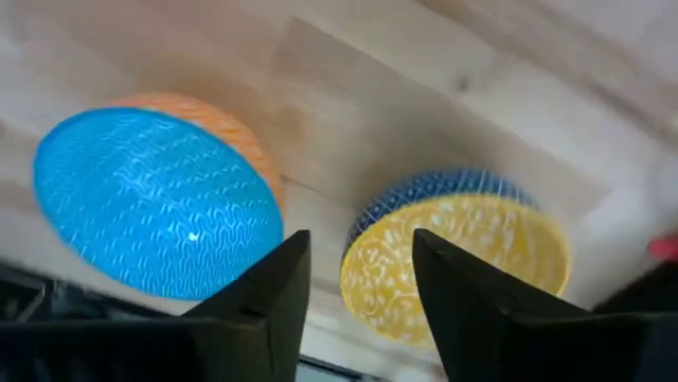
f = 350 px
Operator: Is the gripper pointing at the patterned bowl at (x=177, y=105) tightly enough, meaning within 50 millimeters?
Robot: no
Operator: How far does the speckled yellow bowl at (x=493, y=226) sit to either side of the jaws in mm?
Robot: right 60 millimeters
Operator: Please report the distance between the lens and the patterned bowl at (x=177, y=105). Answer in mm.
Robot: 147 millimeters
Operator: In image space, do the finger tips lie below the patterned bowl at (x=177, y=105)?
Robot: yes
